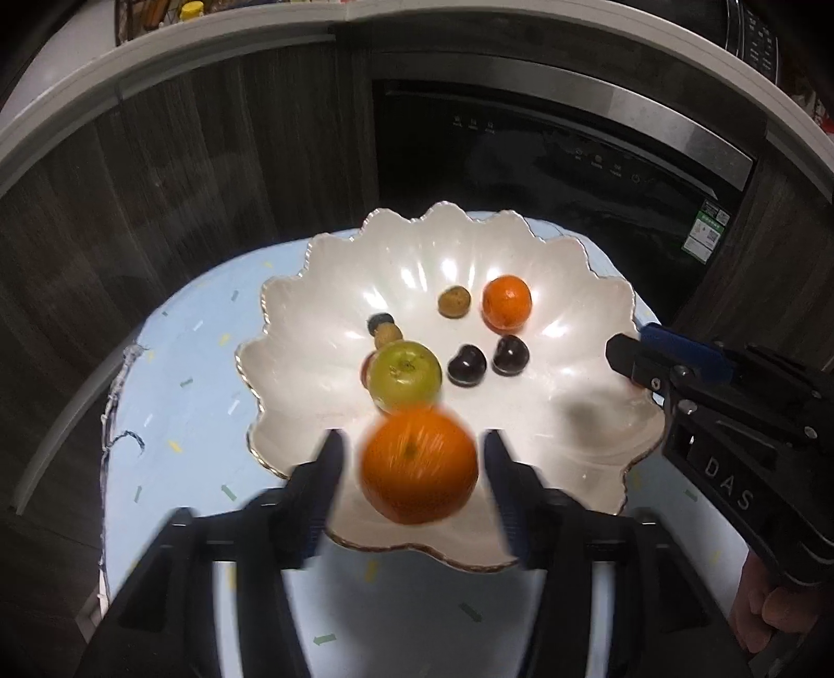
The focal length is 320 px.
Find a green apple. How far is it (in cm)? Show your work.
Position in the image: (407, 374)
Endpoints: (362, 383), (440, 367)
Apparent size = sqrt((440 - 362)^2 + (383 - 367)^2) = 80 px
Actual size: about 5.0 cm
Depth = focal length * actual size / apparent size = 320 * 5.0 / 80 = 20.0 cm
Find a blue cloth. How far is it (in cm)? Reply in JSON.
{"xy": [183, 397], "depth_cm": 23.1}
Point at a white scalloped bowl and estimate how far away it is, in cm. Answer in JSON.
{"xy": [589, 449], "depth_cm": 17.9}
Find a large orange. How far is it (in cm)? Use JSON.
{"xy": [420, 464], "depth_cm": 9.1}
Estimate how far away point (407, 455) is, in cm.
9.2
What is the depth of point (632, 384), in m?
0.181
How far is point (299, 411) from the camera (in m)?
0.195
